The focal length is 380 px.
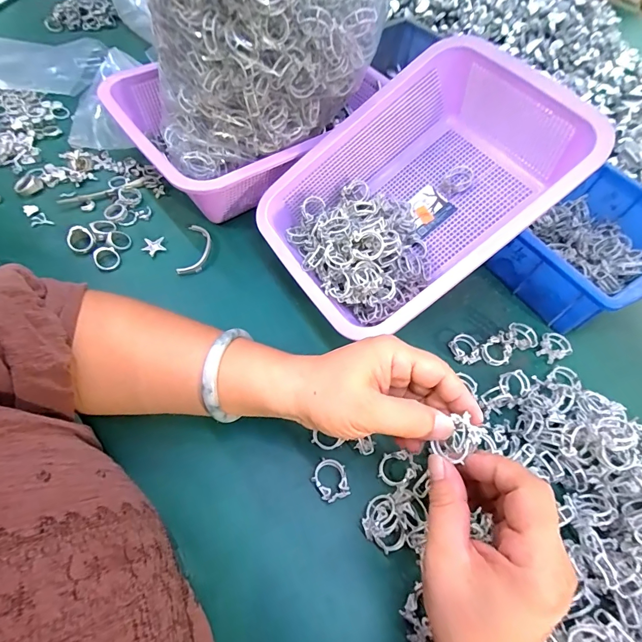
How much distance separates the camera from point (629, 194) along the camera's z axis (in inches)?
16.16

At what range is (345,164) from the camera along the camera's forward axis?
0.388 m

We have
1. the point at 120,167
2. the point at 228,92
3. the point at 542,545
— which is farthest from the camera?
the point at 120,167

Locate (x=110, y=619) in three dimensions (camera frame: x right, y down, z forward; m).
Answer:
(-0.094, 0.133, 0.168)

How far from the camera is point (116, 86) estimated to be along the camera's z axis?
1.367 feet

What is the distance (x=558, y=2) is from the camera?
59.5cm

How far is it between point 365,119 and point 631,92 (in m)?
0.545

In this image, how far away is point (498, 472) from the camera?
0.198m

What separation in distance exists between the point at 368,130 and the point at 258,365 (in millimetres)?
267

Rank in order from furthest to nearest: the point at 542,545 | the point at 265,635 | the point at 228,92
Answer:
the point at 228,92 > the point at 265,635 > the point at 542,545

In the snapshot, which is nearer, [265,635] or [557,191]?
[265,635]

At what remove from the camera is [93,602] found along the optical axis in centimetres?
16.5

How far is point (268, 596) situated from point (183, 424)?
138 mm

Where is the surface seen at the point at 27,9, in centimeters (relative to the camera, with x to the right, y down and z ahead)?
(-47.6, -50.4, 60.8)

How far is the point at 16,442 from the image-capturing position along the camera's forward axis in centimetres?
19.1

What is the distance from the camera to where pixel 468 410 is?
0.233 metres

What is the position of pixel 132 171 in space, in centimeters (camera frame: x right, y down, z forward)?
(-22.4, -17.8, 44.6)

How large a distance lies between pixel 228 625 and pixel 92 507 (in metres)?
0.132

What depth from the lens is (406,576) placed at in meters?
0.268

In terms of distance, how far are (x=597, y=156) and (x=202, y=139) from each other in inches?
13.53

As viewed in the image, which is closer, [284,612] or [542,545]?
[542,545]

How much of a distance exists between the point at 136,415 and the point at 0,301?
0.412 feet

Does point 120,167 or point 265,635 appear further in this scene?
point 120,167
